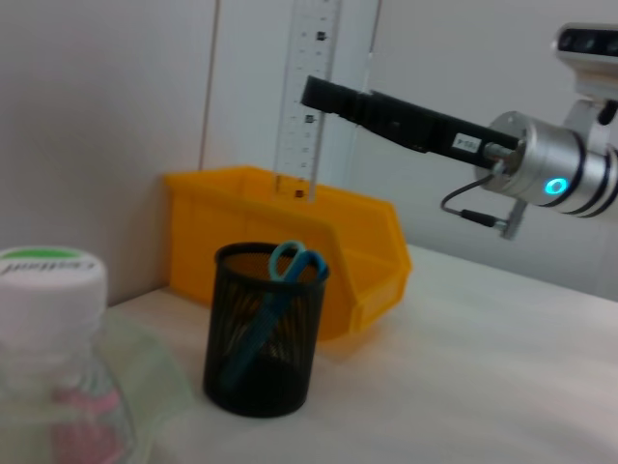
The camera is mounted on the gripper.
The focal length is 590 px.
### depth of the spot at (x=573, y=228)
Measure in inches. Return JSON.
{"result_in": 33.6}

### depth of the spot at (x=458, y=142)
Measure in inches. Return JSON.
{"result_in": 15.4}

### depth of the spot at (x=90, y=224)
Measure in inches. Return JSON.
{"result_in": 19.6}

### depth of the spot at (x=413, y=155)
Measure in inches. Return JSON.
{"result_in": 36.7}

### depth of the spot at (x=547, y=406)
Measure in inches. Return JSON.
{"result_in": 19.4}

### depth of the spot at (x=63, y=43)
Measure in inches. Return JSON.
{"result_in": 17.2}

